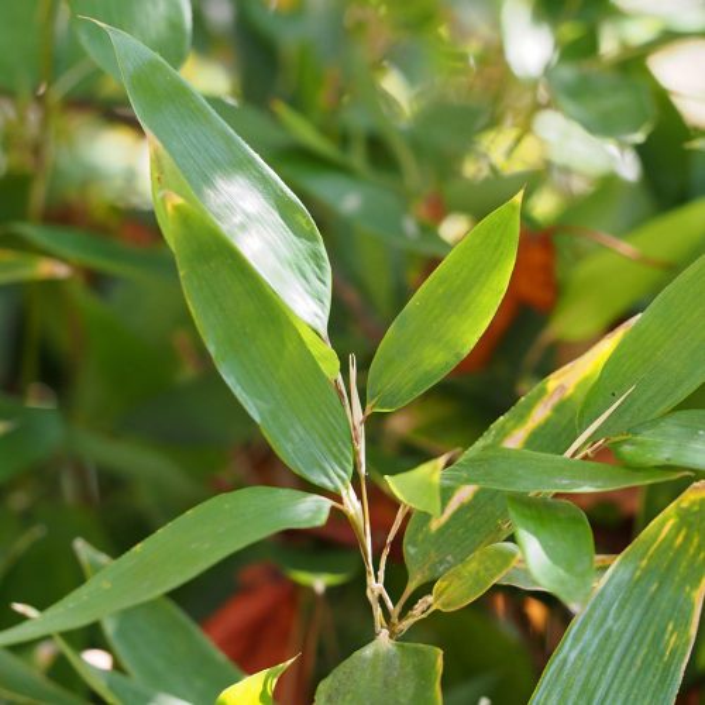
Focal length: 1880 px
Q1. How much is the width of the leaf with yellow edge at (x=511, y=430)? Give it in m.
A1. 0.021 metres

Q2. The green bamboo leaf at (x=229, y=182), length end to end? Give it in m.
A2. 0.089 metres

Q3. So how long's the leaf with yellow edge at (x=511, y=430)? Give it in m.
A3. 0.091 metres

